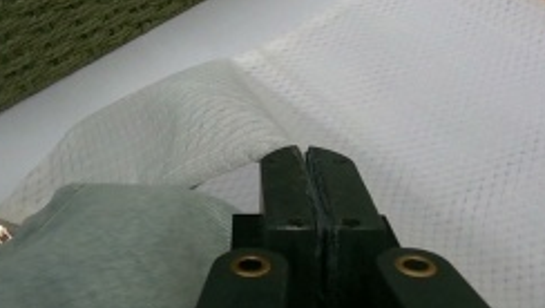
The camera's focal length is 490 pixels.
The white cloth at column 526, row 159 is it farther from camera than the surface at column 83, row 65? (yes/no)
no
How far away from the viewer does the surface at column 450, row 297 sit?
6.4 centimeters
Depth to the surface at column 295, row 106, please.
32.6 centimeters
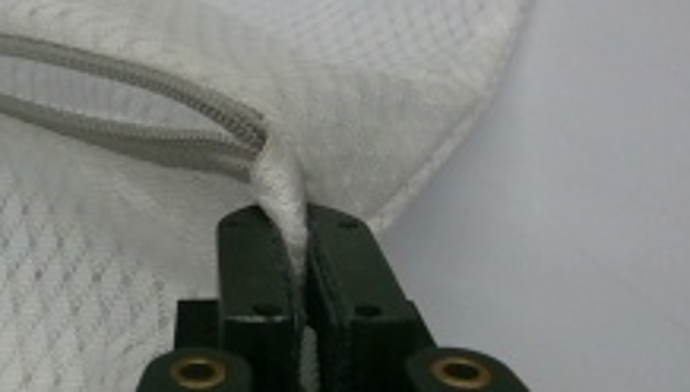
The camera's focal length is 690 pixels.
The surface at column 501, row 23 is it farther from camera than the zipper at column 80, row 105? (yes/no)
yes
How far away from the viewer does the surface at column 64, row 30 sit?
14.6 centimeters
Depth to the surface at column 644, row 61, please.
25.1 centimeters
